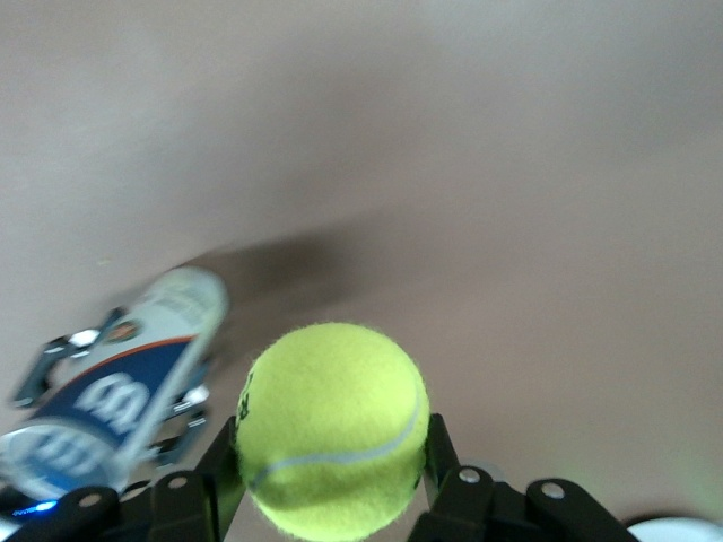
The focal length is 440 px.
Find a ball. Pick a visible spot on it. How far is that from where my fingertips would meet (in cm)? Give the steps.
Where the fingertips would meet: pixel (335, 431), depth ~ 16.4 cm
Ball: pixel (330, 427), depth ~ 12.6 cm
Forward = object depth - fingertip depth = 12.6 - 16.4 = -3.8 cm
Right of the fingertips ~ 0.1 cm
Down from the fingertips ~ -1.5 cm
Distance = sqrt(forward**2 + right**2 + down**2) = sqrt((-3.8)**2 + 0.1**2 + (-1.5)**2) = 4.1 cm
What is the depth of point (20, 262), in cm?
47.3
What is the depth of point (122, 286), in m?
0.476
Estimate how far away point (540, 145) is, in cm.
35.1
